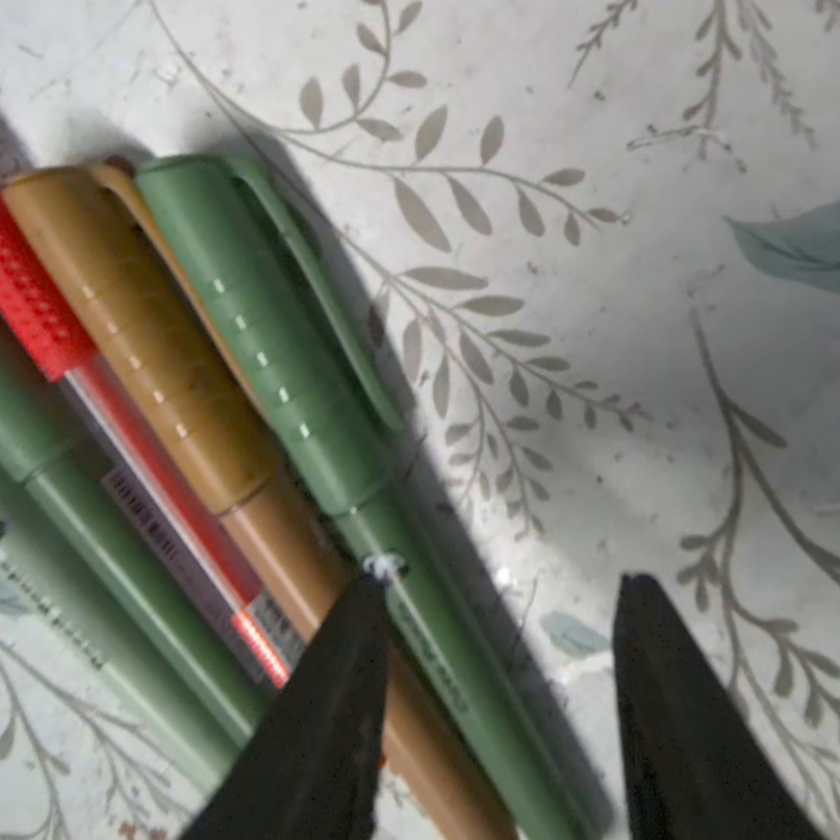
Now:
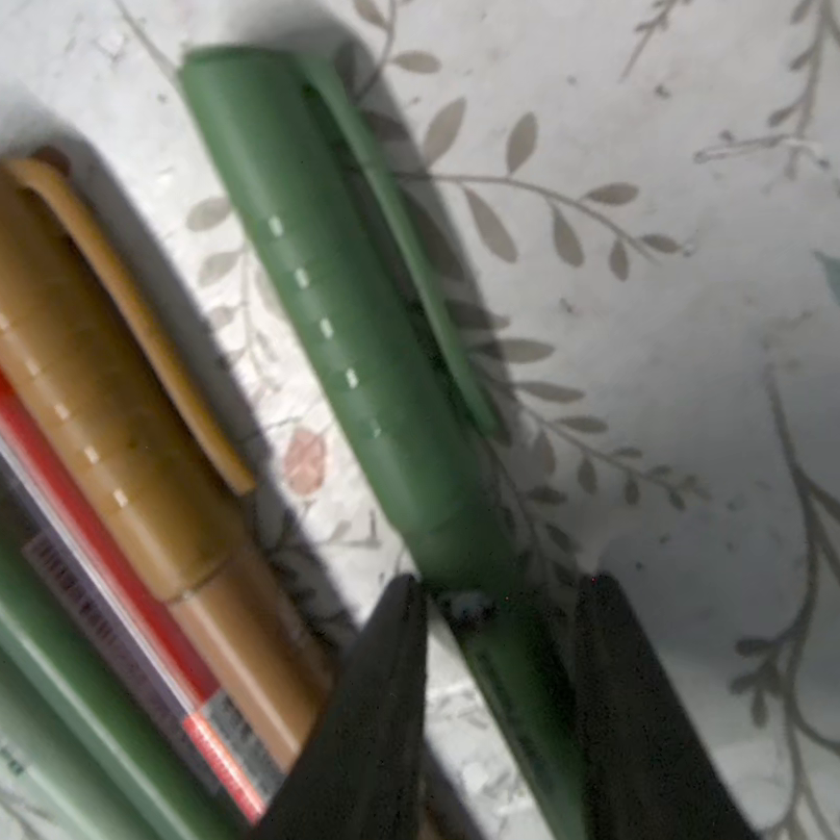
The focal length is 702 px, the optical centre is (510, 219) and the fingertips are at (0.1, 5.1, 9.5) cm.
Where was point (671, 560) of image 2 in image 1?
[624, 472]
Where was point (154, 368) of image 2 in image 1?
[206, 328]
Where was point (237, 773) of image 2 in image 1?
[277, 662]
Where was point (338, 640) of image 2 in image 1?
[356, 553]
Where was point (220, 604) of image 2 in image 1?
[262, 515]
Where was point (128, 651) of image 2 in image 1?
[187, 564]
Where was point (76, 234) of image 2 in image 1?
[143, 223]
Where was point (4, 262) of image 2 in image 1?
[89, 246]
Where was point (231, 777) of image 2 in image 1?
[272, 665]
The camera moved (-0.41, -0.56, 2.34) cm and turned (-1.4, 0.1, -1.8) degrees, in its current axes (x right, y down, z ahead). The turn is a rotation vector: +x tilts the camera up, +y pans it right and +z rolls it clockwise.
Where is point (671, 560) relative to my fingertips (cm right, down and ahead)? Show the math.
Same point in image 1: (624, 472)
Lens distortion: small
With the camera's turn undone = (624, 472) rotated by (1.4, -0.1, 1.8) degrees = (614, 456)
Disparity in y = 456 - 560 = -104 px
Pixels from centre = 456 - 219 = 237 px
Depth = (focal length * move down - pixels from centre * move ahead) / disparity = (702 * (-0.56) - 237 * 2.34) / (-104) = (-393.12 - 554.58) / (-104) = -947.7 / (-104) = 9.1 cm
Right of the camera ≈ 2.1 cm
Down from the camera ≈ 4.1 cm
From the fingertips = (right, down, depth) - fingertips = (2.1, 4.1, 9.1) - (0.1, 5.1, 9.5) = (2.0, -1.0, -0.4) cm
Between the fingers? maybe
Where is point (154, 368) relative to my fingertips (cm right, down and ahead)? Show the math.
Same point in image 1: (206, 328)
Lens distortion: small
With the camera's turn undone = (206, 328) rotated by (1.4, -0.1, 1.8) degrees = (203, 301)
Disparity in y = 301 - 368 = -67 px
Pixels from centre = 301 - 219 = 82 px
Depth = (focal length * move down - pixels from centre * move ahead) / disparity = (702 * (-0.56) - 82 * 2.34) / (-67) = (-393.12 - 191.88) / (-67) = -585 / (-67) = 8.7 cm
Right of the camera ≈ -4.4 cm
Down from the camera ≈ 1.7 cm
From the fingertips = (right, down, depth) - fingertips = (-4.4, 1.7, 8.7) - (0.1, 5.1, 9.5) = (-4.5, -3.4, -0.8) cm
Between the fingers? no
